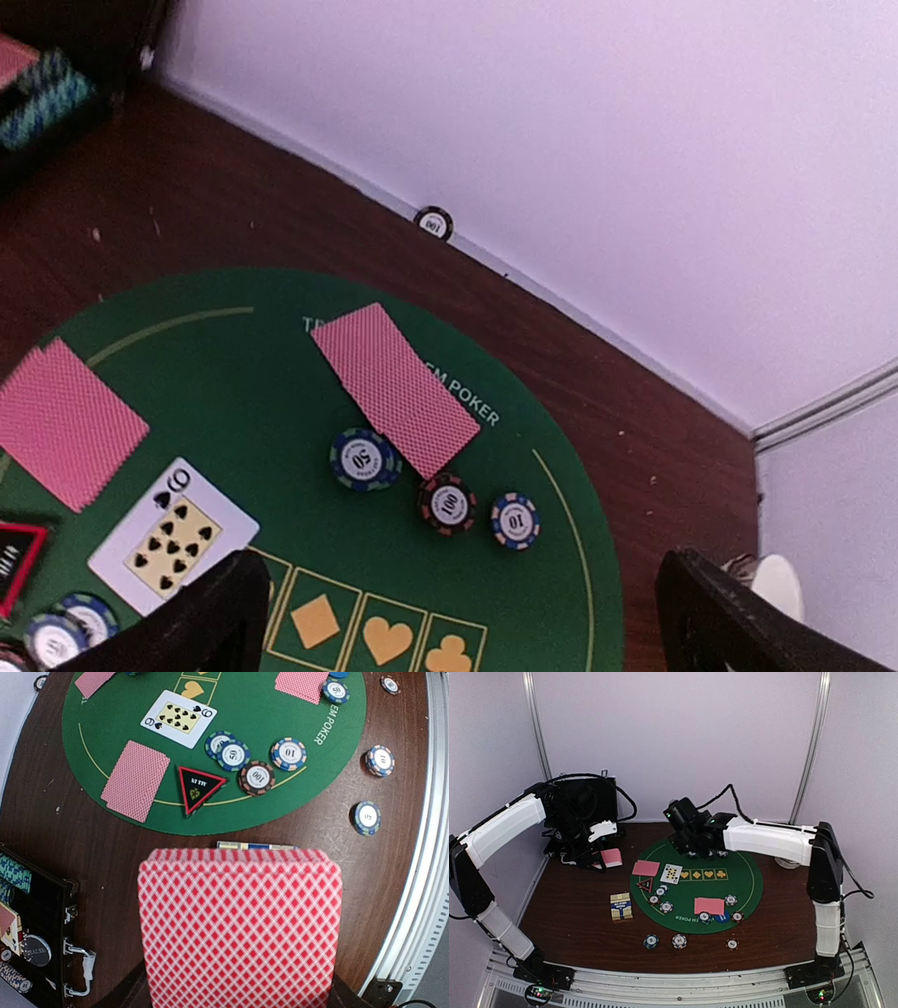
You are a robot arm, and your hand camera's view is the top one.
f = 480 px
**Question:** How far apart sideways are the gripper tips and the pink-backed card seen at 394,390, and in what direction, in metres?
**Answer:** 0.045 metres to the left

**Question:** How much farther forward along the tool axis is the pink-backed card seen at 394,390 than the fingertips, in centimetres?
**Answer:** 22.5 centimetres

